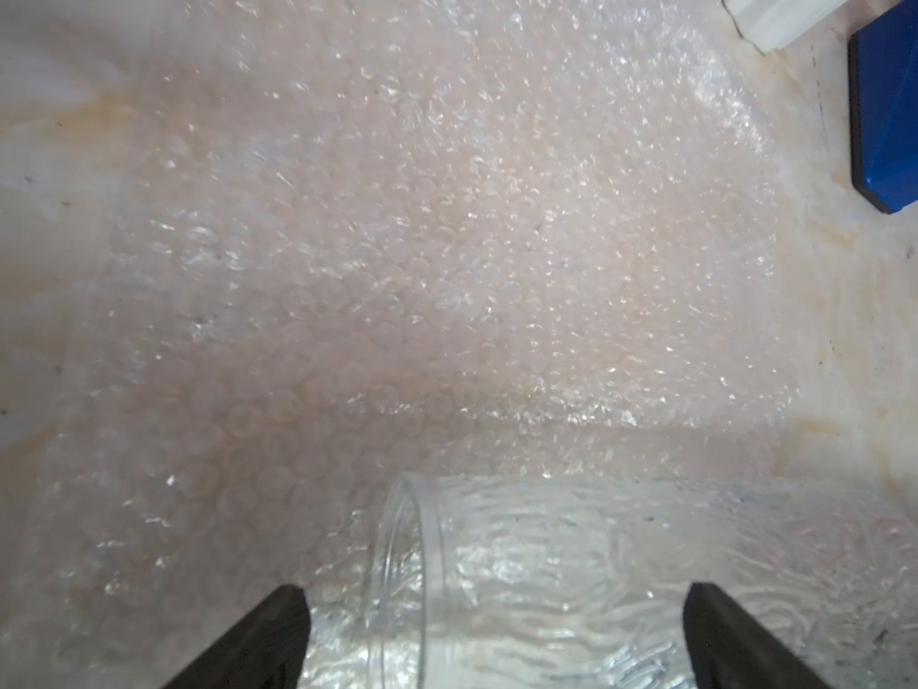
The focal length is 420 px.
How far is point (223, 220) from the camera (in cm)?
13.2
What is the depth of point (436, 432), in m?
0.156
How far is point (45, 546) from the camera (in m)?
0.105
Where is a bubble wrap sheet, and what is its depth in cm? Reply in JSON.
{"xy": [444, 260], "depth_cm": 16.6}
